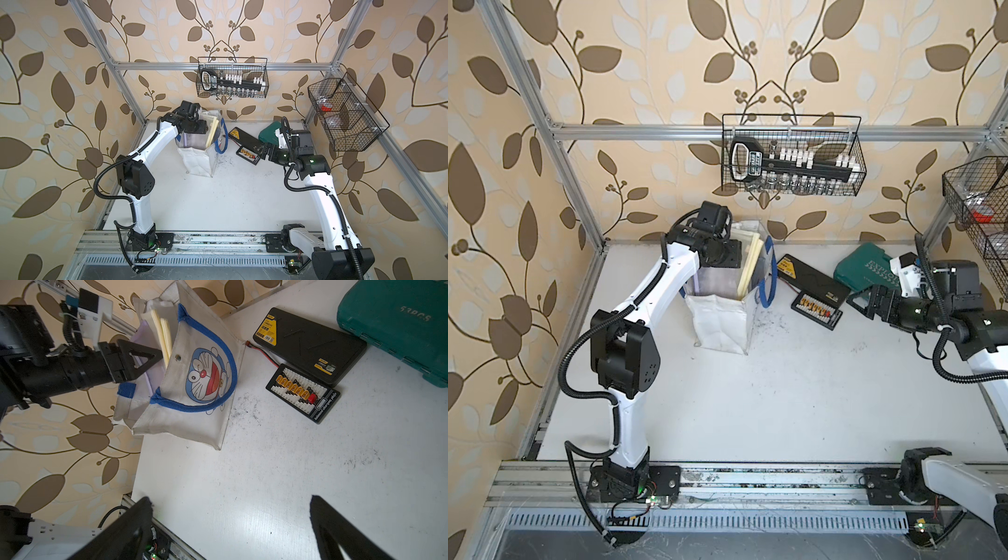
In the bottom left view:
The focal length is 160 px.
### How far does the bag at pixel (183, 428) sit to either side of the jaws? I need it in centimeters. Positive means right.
-10.5

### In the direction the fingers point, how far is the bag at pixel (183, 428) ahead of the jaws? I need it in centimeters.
25.5

